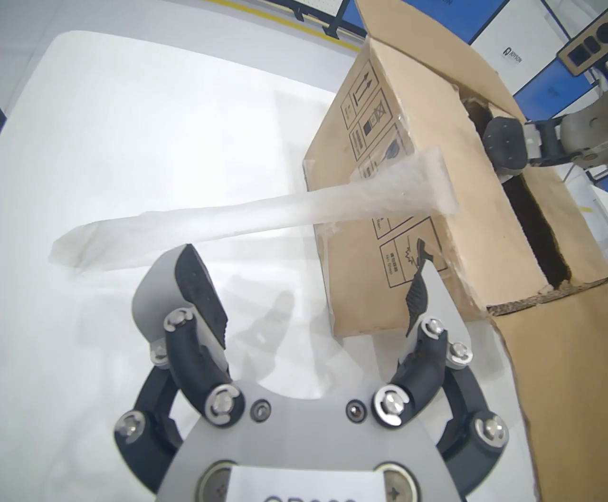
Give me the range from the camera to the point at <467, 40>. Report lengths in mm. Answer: 2054 millimeters.
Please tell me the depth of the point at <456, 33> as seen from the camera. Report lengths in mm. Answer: 1984 millimeters.
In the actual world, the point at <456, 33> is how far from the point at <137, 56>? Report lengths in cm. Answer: 300 centimeters.
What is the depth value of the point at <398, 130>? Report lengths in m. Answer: 0.16 meters.
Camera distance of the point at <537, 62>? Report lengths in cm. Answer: 226 centimeters.
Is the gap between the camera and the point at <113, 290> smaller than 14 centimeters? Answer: Nope.
